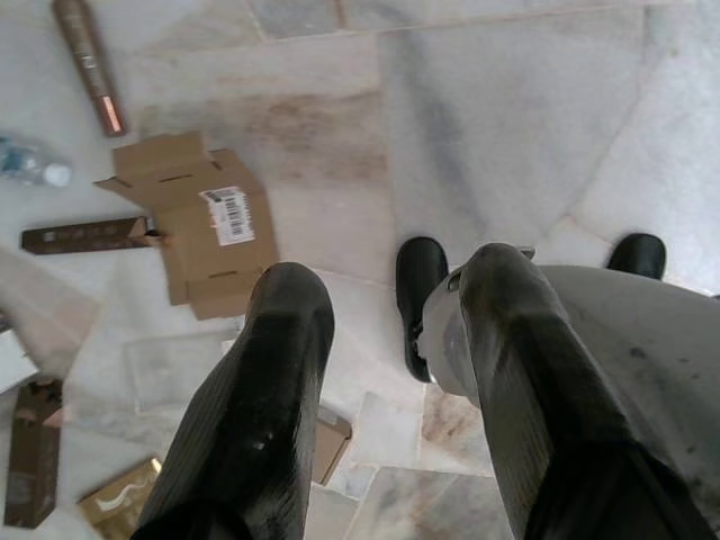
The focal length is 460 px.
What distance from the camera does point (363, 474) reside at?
2.227 ft

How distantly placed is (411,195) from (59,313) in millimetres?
534

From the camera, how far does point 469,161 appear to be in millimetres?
615

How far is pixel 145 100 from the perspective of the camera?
612 mm

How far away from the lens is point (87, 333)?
665 millimetres

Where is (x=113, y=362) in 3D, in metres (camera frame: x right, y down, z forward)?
(-0.374, 0.137, 0.670)

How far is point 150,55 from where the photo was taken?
23.86 inches

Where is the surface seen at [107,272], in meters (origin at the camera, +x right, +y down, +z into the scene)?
(-0.368, 0.005, 0.647)

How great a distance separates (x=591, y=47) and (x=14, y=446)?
0.983 m

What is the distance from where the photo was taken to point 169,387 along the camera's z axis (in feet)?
2.203

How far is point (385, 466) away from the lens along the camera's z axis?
67.7 centimetres

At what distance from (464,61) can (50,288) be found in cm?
65.8

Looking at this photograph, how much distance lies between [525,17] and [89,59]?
562 millimetres

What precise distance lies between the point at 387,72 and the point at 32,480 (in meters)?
0.773

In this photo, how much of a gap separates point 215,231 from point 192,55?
233 millimetres

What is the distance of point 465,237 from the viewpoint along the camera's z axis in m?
0.628

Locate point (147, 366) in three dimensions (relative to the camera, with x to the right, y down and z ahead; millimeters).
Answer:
(-321, 142, 668)

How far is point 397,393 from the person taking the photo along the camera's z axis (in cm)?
66.1
